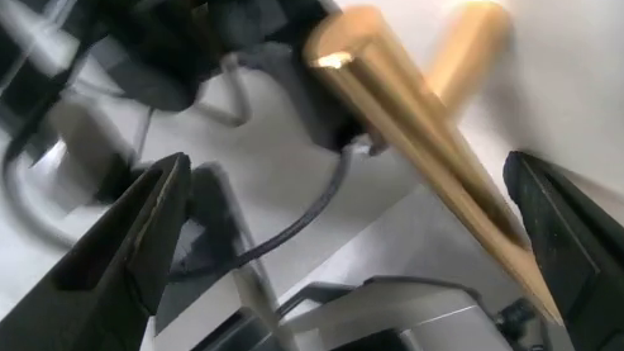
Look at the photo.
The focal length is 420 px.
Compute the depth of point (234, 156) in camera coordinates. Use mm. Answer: 772 mm
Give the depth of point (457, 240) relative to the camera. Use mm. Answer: 799 mm
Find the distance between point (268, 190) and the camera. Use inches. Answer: 32.9 in
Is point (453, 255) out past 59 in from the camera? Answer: No
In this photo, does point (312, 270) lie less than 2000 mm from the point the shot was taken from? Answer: Yes
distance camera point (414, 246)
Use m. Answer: 0.852 m
